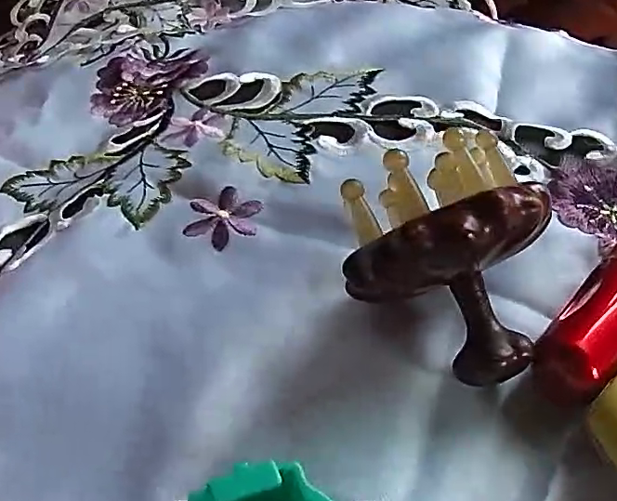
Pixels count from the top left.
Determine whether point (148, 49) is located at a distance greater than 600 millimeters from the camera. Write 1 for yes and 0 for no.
0
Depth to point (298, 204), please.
about 21.0 centimeters
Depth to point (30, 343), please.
about 17.4 centimeters
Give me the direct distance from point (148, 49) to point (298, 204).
about 16.7 centimeters
